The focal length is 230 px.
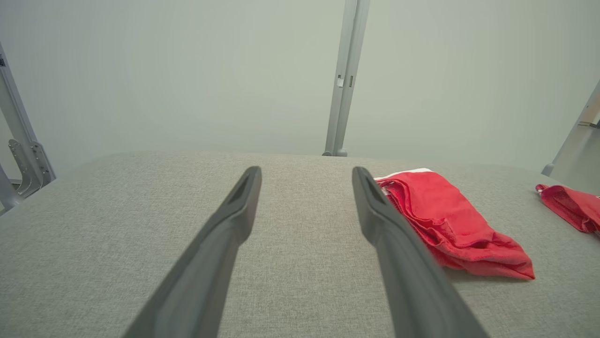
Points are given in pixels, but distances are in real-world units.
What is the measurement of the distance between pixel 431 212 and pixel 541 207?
293mm

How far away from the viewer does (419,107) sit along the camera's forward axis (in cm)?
80.6

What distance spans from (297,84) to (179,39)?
1.198ft

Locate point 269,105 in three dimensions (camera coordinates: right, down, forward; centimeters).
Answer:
(-10.2, -18.3, 75.1)

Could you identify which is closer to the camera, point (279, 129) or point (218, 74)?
point (218, 74)

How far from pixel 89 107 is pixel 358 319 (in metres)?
0.935

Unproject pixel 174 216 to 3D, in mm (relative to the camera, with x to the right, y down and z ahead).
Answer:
(-162, 71, 290)

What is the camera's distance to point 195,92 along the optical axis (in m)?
0.712

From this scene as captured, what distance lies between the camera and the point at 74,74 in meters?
0.653

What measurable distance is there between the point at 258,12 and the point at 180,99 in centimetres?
35.1

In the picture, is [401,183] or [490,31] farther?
[490,31]

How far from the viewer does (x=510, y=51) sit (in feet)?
2.417

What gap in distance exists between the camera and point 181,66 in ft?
2.215

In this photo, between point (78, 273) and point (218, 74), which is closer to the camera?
point (78, 273)

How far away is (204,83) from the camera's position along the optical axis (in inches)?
27.67

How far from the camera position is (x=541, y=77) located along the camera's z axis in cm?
78.2

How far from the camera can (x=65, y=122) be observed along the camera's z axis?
714 mm
